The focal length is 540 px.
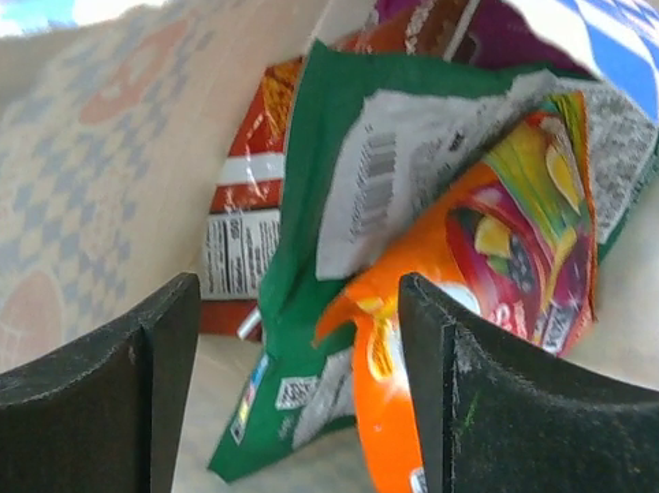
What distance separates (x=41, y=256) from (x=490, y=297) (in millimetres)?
179

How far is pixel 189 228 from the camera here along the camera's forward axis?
12.94 inches

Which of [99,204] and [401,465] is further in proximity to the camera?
[99,204]

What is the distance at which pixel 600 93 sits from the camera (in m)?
0.238

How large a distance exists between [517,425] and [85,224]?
0.718ft

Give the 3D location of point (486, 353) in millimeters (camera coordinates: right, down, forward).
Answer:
(26, 18, 92)

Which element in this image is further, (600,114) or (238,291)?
(238,291)

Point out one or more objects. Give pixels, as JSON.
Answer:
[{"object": "green packet", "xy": [321, 126]}]

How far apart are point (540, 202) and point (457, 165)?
0.114 ft

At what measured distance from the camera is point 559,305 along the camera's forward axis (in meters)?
0.218

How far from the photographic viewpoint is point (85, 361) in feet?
0.281

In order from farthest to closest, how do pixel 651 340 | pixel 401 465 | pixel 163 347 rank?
pixel 651 340 → pixel 401 465 → pixel 163 347

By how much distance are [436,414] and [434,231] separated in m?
0.093

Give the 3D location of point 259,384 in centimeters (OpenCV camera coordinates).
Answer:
(-2.6, 5.1, 19.8)

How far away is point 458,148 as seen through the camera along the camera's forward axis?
19.9cm

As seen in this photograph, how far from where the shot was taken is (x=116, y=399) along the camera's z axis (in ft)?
0.266

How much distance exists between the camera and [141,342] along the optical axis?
0.317 feet

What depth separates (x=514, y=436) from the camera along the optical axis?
2.72 inches
